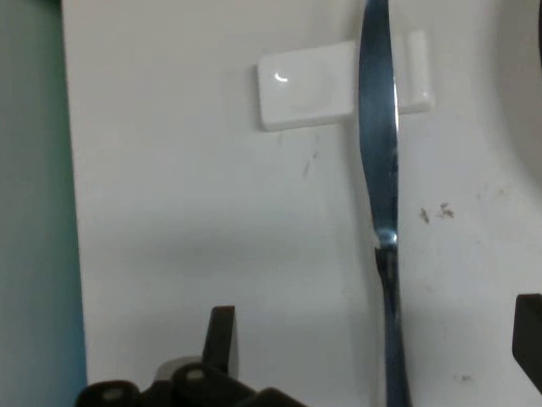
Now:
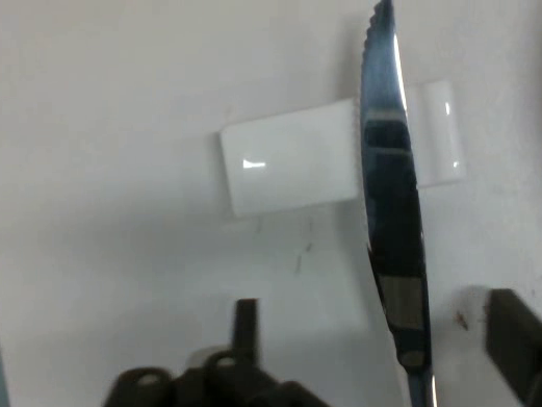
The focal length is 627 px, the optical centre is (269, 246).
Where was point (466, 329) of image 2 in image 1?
[427, 221]
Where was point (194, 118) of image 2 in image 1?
[238, 54]
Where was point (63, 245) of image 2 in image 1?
[133, 145]
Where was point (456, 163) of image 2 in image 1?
[425, 93]
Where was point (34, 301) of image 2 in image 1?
[108, 187]
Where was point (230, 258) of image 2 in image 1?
[256, 161]
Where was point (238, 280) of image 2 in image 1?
[261, 178]
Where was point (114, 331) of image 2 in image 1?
[165, 213]
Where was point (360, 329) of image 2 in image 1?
[348, 219]
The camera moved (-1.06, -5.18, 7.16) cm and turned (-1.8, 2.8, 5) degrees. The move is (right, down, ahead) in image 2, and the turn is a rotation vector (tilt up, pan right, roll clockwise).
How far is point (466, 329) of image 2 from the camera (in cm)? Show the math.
In image 1: (427, 221)
Lens distortion: small
With the camera's turn undone = (427, 221) rotated by (1.8, -2.8, -5) degrees = (392, 189)
Shift in y = 189 − 329 = -140 px
Pixels from centre = 189 − 246 = -57 px
Depth = (focal length × move down − pixels from centre × move ahead) ÷ shift = (627 × (-5.18) − (-57) × 7.16) ÷ (-140) = (-3247.86 − (-408.12)) ÷ (-140) = -2839.74 ÷ (-140) = 20.3 cm
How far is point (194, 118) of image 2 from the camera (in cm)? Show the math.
In image 1: (238, 54)
Lens distortion: small
With the camera's turn undone = (238, 54) rotated by (1.8, -2.8, -5) degrees = (189, 36)
Shift in y = 36 − 118 = -82 px
Pixels from centre = 36 − 246 = -210 px
Depth = (focal length × move down − pixels from centre × move ahead) ÷ shift = (627 × (-5.18) − (-210) × 7.16) ÷ (-82) = (-3247.86 − (-1503.6)) ÷ (-82) = -1744.26 ÷ (-82) = 21.3 cm
